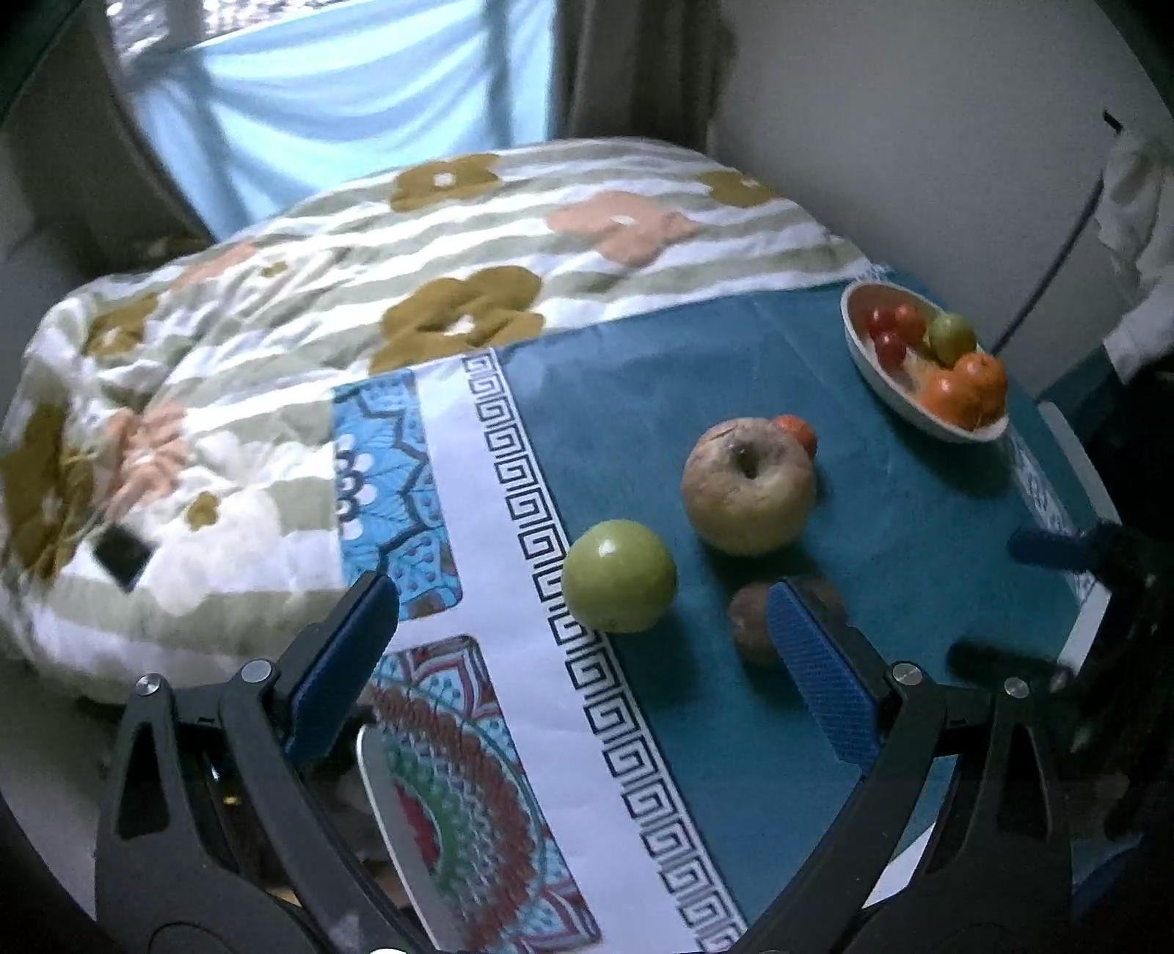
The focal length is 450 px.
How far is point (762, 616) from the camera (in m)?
0.191
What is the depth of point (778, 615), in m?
0.102
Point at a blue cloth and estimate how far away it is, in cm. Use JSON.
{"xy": [915, 518], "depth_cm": 25.4}
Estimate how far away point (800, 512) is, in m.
0.202
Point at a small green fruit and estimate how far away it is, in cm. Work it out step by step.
Location: (617, 571)
Edges: (562, 576), (676, 576)
Apparent size = 676 - 562 = 114 px
Actual size ≈ 5.1 cm
Depth = focal length * actual size / apparent size = 450 * 5.1 / 114 = 20.1 cm
